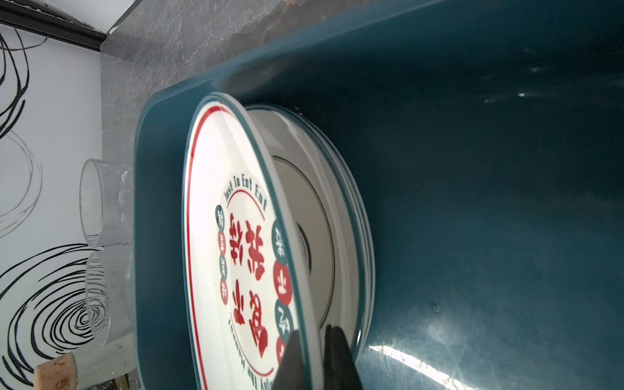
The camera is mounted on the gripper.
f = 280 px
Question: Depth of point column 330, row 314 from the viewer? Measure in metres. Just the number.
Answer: 0.133

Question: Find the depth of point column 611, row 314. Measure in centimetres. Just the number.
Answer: 11.1

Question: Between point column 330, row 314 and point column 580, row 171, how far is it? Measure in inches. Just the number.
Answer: 4.8

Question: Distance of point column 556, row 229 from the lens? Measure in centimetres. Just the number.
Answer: 12.0

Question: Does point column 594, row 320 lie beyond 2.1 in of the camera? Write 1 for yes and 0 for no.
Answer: 1

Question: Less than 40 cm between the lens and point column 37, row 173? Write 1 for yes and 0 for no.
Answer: 0

